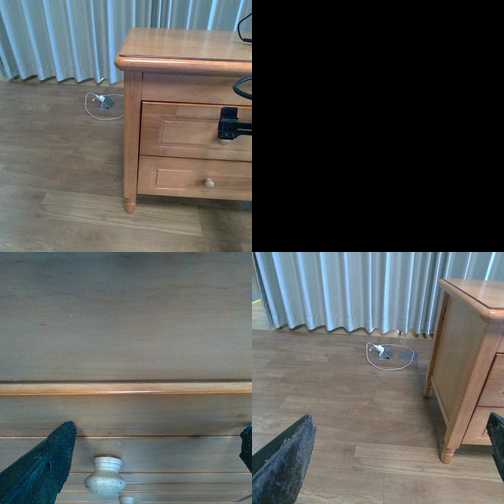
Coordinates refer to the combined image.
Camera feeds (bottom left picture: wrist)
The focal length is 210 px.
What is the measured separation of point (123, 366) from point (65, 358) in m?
0.019

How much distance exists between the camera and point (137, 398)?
0.275 feet

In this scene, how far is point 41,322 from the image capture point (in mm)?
63

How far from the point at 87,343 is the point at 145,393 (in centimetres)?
2.9

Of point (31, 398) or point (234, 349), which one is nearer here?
point (234, 349)

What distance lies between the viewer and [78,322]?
0.062 metres

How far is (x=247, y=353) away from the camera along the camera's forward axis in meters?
0.066

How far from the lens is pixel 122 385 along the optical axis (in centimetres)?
8.0

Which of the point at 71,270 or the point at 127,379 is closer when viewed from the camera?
the point at 71,270

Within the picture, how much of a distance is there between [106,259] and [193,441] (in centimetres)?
9.8

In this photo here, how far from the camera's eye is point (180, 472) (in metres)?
0.156

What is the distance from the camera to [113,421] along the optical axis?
99 mm

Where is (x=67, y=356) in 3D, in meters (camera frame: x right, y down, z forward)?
(-0.019, -0.007, 0.072)

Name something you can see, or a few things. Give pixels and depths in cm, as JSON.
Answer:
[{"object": "pale knob", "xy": [106, 475], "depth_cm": 12.6}]

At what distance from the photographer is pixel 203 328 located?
0.061m

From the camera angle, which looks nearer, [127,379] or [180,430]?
[127,379]

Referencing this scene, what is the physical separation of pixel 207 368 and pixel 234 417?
3.6cm

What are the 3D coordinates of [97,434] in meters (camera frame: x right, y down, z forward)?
(-0.015, 0.029, 0.111)
